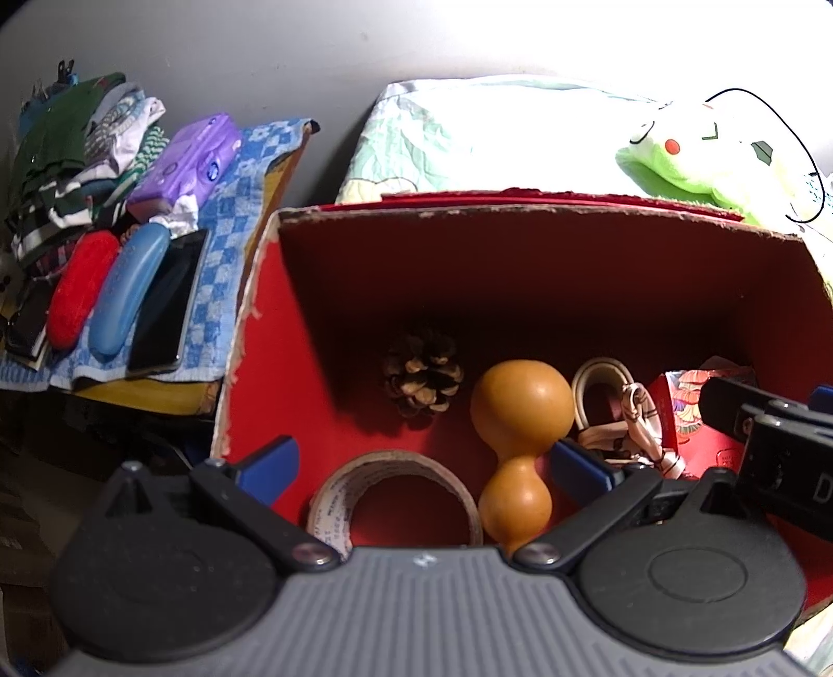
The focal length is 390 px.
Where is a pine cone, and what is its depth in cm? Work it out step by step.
Position in the image: (420, 370)
Edge pixels: (384, 384), (456, 363)
Apparent size = √((456 - 384)² + (384 - 363)²) = 75 px
Physical size ≈ 4.5 cm
Distance from the camera = focal length × physical size / apparent size = 390 × 4.5 / 75 = 23.4 cm
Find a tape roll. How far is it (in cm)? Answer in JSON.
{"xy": [331, 509], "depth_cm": 18.6}
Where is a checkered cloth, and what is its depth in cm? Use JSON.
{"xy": [232, 208], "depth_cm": 37.2}
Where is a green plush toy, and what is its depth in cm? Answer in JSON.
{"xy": [692, 144], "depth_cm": 28.2}
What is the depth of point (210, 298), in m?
0.332
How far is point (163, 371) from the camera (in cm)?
30.1
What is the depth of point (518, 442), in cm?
19.8
